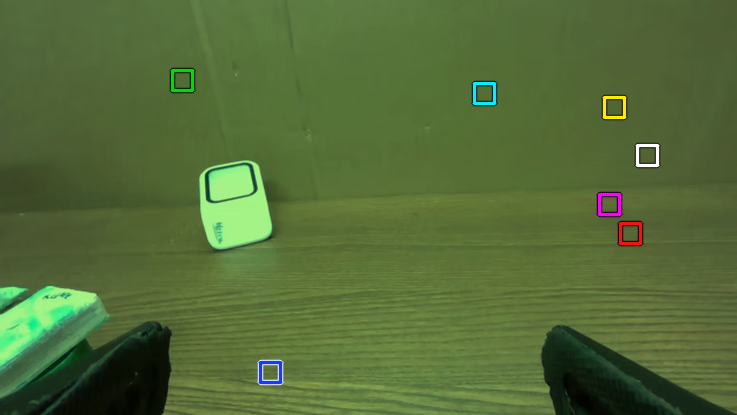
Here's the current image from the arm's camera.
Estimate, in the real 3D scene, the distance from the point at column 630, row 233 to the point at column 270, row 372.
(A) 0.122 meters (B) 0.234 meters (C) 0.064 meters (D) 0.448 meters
D
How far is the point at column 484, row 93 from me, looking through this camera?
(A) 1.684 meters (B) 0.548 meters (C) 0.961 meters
B
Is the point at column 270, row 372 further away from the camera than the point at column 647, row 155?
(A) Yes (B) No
B
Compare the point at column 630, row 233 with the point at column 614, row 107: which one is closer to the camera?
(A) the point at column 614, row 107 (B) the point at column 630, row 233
B
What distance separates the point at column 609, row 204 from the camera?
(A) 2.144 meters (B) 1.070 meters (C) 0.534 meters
C
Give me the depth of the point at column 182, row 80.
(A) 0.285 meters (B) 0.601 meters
B
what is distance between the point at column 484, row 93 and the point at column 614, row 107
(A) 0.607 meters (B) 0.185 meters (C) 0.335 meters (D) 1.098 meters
B
